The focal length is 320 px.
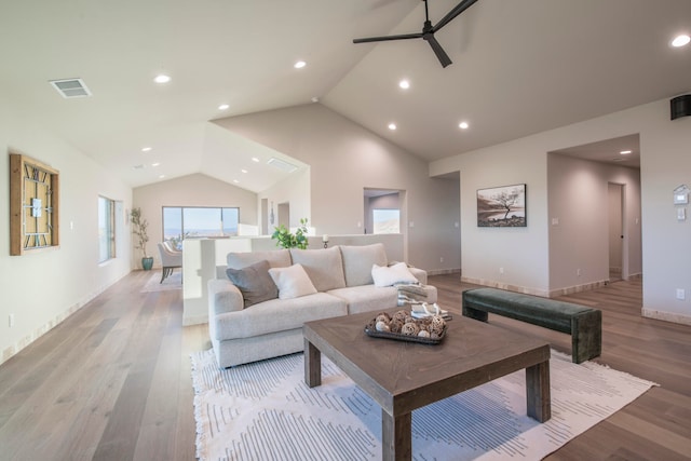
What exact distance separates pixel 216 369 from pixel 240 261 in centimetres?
104

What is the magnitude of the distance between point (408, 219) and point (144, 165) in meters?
6.08

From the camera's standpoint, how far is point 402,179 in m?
7.19

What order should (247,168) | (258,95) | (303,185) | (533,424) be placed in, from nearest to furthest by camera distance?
(533,424) → (258,95) → (303,185) → (247,168)

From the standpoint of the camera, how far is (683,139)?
12.1 ft

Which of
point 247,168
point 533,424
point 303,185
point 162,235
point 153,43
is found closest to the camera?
point 533,424

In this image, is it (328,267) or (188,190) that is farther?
(188,190)

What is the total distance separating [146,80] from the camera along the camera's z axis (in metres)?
3.13

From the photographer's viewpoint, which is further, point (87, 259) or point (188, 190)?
point (188, 190)

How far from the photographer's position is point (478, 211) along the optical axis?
6.23m

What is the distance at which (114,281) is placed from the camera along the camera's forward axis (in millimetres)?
6770

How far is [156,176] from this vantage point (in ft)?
29.1

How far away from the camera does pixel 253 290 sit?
294cm

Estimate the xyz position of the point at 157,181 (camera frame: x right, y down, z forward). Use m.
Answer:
(-5.82, -1.50, 9.77)

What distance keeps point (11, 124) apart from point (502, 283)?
6.95m

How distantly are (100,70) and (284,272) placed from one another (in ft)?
7.79

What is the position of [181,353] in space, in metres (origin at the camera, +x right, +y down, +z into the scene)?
(-1.55, 1.16, 2.99)

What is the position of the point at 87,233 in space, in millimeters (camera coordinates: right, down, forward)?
(-4161, 52, 5109)

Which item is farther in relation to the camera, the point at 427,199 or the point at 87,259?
the point at 427,199

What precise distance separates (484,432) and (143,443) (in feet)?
6.25

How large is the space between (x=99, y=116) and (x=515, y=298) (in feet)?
16.6

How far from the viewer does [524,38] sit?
11.5ft

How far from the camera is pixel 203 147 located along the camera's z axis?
7.01m
